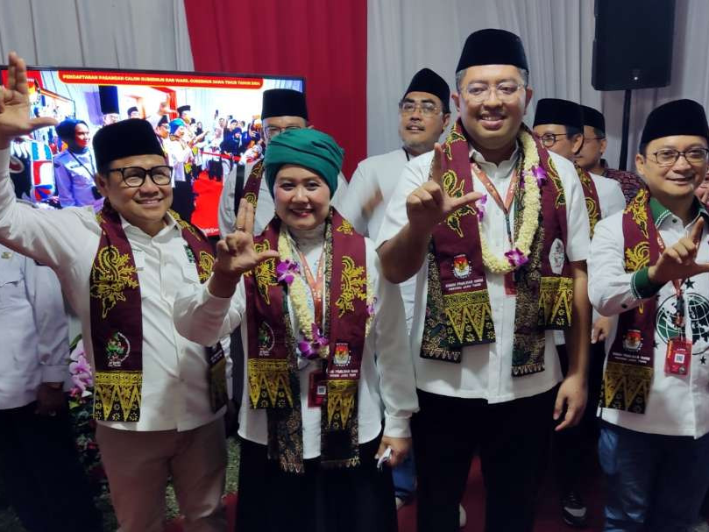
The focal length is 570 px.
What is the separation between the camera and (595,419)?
2784mm

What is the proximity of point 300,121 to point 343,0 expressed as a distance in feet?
4.78

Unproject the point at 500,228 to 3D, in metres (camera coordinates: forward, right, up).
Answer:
(1.71, 0.44, 0.11)

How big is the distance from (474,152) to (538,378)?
2.36ft

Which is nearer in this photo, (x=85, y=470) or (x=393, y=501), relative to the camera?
(x=393, y=501)

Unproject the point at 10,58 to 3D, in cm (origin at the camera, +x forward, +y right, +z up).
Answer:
(151, -86, 52)

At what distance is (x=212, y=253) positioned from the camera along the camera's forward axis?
2.06 meters

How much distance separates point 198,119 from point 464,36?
217cm

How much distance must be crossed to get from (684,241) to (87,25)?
3.75 m

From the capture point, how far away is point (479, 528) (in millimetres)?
2612

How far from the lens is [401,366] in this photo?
5.55 feet

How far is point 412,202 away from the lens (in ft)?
4.66

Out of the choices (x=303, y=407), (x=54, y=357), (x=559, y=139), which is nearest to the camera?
(x=303, y=407)

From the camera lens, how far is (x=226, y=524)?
2.02 meters

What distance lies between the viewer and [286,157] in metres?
1.70

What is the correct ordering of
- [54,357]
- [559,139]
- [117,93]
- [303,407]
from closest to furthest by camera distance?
[303,407] → [54,357] → [559,139] → [117,93]

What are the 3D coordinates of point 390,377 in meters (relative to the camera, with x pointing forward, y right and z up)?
(1.69, 0.11, -0.33)

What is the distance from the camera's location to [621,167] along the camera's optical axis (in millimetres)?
4690

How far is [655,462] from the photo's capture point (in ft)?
5.90

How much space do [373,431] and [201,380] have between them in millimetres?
592

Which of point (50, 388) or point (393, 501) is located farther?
point (50, 388)

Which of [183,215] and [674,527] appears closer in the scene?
[674,527]

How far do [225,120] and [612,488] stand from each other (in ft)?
9.87
